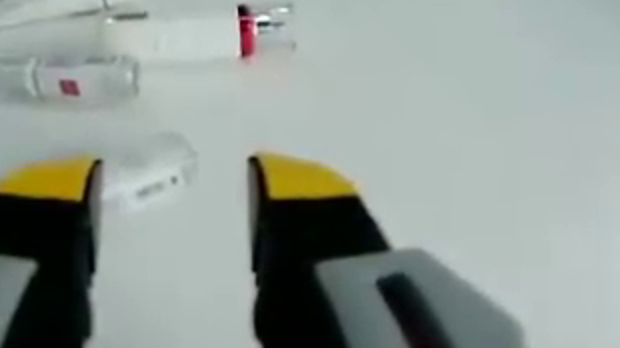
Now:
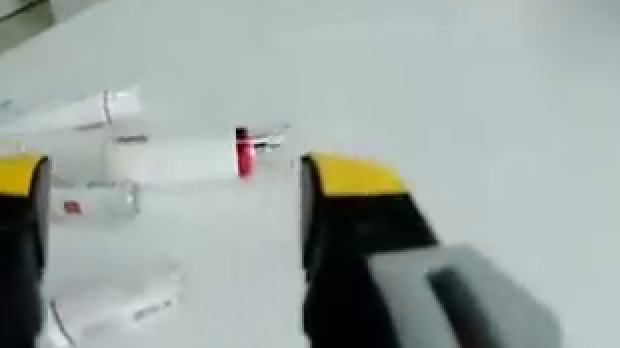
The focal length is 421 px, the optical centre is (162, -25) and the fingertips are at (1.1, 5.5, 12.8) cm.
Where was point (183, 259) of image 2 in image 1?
[187, 134]
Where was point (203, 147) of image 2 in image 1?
[204, 24]
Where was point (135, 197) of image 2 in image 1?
[134, 74]
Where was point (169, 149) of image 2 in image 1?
[169, 25]
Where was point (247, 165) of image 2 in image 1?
[249, 44]
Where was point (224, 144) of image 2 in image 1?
[226, 21]
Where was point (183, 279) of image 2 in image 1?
[188, 154]
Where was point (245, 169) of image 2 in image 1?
[247, 49]
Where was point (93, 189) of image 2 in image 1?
[90, 65]
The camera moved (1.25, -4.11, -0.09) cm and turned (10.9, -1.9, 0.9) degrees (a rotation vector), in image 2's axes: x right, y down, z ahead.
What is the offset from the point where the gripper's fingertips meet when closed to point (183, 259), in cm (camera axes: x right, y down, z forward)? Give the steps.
In image 1: (187, 134)
Lens distortion: too large to triangulate
Depth ≈ 25.1 cm
Right of the camera ≈ 1.4 cm
Down from the camera ≈ 20.4 cm
Offset = (right, down, depth) − fingertips = (1.4, 20.4, 25.1) − (1.1, 5.5, 12.8) = (0.3, 14.9, 12.3) cm
Would the fingertips close on that exact spot? no
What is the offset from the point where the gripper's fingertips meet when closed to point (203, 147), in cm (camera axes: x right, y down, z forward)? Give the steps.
In image 1: (204, 24)
Lens distortion: too large to triangulate
Depth ≈ 32.5 cm
Right of the camera ≈ 3.3 cm
Down from the camera ≈ 14.2 cm
Offset = (right, down, depth) − fingertips = (3.3, 14.2, 32.5) − (1.1, 5.5, 12.8) = (2.2, 8.7, 19.7) cm
Would the fingertips close on that exact spot? no
